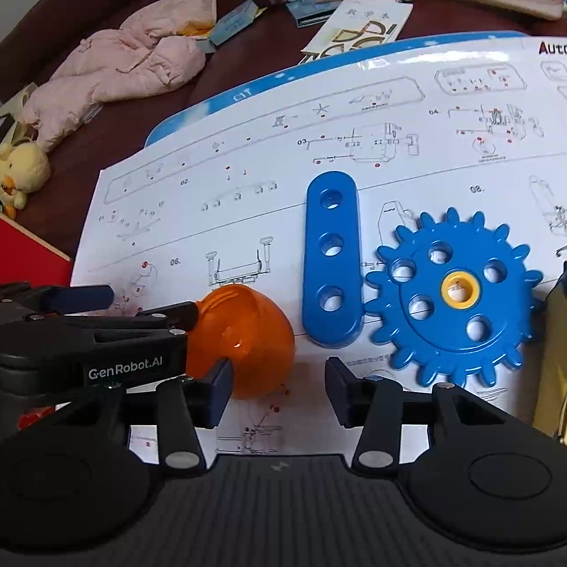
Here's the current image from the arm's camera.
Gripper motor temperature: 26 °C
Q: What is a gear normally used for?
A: A gear is used to pass turning motion from one part to another.
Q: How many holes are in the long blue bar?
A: Three holes
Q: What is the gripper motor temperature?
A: The gripper motor temperature is 26 °C.
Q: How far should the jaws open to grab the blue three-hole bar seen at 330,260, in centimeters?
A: 3.9cm
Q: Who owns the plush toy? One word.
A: Unknown
